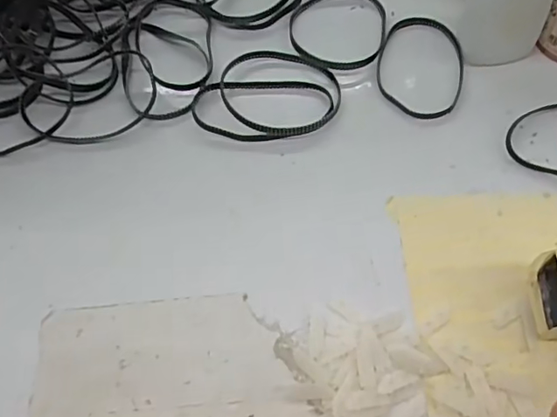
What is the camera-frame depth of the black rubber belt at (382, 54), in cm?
30.5
